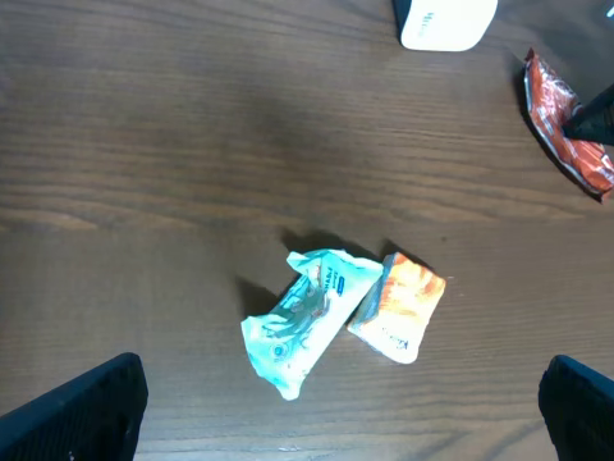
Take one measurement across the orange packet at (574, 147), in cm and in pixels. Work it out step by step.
True span ≈ 16.6 cm
Edges: (527, 58), (601, 198)
Apparent span = √((601 - 527)² + (198 - 58)²) = 158 px
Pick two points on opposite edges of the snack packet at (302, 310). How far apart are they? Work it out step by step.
True span ≈ 10.8 cm
Edges: (259, 374), (343, 251)
Apparent span = √((343 - 259)² + (374 - 251)²) = 149 px
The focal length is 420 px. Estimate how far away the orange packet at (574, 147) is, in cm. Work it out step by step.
Depth = focal length · true span / apparent span = 420 · 16.6 / 158 = 44.1 cm
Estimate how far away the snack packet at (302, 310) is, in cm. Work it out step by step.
Depth = focal length · true span / apparent span = 420 · 10.8 / 149 = 30.4 cm
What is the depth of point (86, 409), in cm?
7.7
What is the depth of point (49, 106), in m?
0.337
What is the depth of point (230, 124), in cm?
36.7
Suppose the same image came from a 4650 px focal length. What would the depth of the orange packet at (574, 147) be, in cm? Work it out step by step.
Depth = focal length · true span / apparent span = 4650 · 16.6 / 158 = 488.5 cm
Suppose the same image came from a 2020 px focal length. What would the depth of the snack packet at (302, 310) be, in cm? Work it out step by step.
Depth = focal length · true span / apparent span = 2020 · 10.8 / 149 = 146.4 cm
